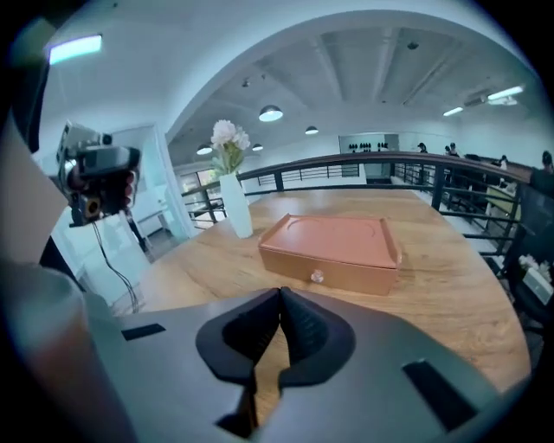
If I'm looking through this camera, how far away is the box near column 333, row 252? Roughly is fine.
roughly 21 cm
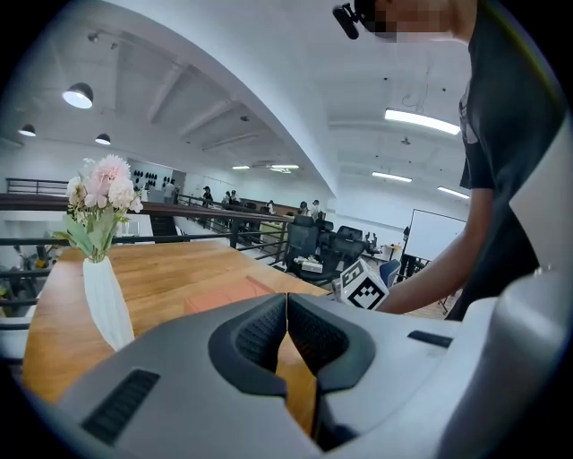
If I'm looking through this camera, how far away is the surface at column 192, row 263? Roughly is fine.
roughly 60 cm
